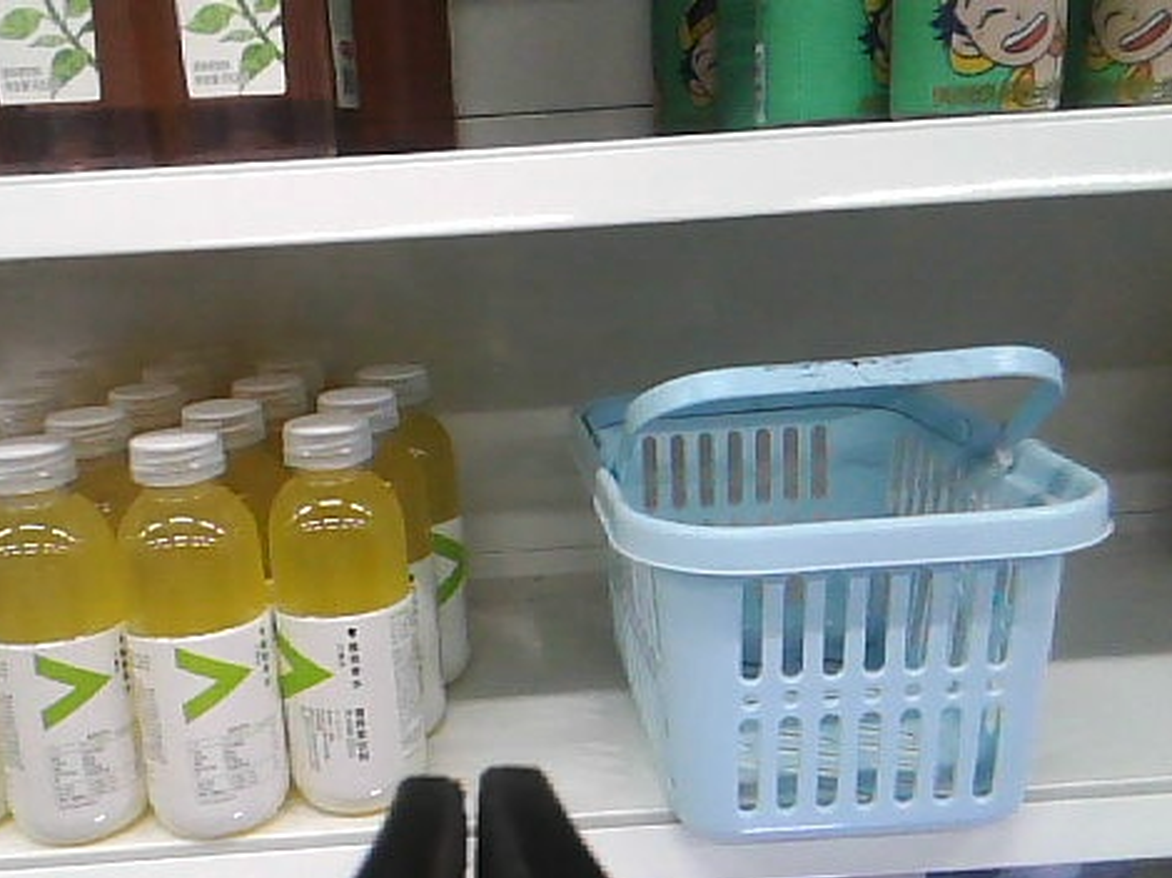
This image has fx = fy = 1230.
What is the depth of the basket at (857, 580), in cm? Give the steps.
Actual size ≈ 20.3 cm
Endpoints: (836, 363), (883, 832)
Apparent size = √((883 - 836)² + (832 - 363)²) = 471 px
Distance from the camera = focal length · actual size / apparent size = 1230 · 20.3 / 471 = 53.0 cm
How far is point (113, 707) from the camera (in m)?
0.56
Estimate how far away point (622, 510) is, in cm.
50.1
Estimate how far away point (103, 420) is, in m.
0.59
